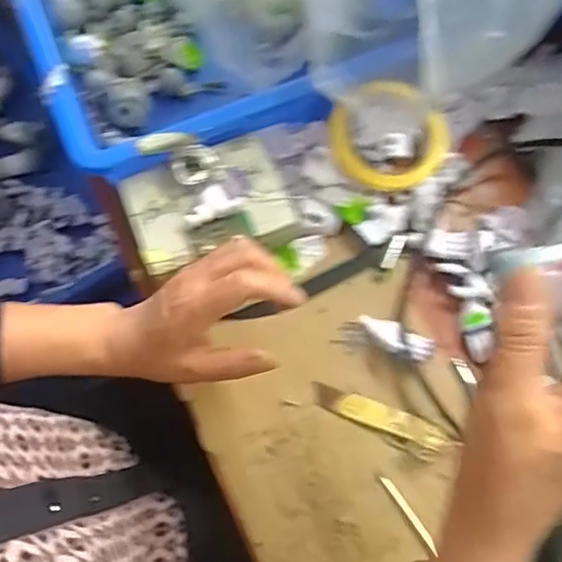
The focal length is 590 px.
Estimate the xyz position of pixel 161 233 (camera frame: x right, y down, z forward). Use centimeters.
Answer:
(-9.5, -3.8, 46.2)

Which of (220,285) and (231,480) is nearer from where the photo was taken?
(220,285)

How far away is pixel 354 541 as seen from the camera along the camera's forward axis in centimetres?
41.9

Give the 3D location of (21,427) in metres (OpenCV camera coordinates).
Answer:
(-0.145, 0.082, 0.328)

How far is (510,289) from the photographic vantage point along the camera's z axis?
23.6 centimetres

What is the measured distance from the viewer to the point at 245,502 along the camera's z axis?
42.8 cm

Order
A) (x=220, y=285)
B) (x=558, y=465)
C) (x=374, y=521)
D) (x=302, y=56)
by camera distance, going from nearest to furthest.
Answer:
1. (x=558, y=465)
2. (x=220, y=285)
3. (x=374, y=521)
4. (x=302, y=56)

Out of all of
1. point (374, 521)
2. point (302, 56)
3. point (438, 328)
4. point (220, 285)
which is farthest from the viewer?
point (302, 56)

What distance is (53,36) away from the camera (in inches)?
22.64

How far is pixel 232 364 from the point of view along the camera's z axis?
0.375m

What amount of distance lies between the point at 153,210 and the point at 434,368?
254mm

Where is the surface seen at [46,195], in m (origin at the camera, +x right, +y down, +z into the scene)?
(-0.347, -0.127, 0.865)

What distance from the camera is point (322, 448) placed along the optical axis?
17.47 inches

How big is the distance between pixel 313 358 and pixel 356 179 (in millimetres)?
162

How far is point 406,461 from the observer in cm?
43.3

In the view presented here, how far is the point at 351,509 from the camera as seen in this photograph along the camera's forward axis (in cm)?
42.8

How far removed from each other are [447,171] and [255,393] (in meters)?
0.256

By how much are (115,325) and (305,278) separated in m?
0.163

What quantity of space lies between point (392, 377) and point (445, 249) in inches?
4.77

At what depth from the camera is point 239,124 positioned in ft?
1.585

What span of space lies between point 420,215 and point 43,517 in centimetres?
36.6

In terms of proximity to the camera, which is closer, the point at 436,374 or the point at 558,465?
the point at 558,465

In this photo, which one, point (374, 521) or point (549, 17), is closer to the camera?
point (549, 17)
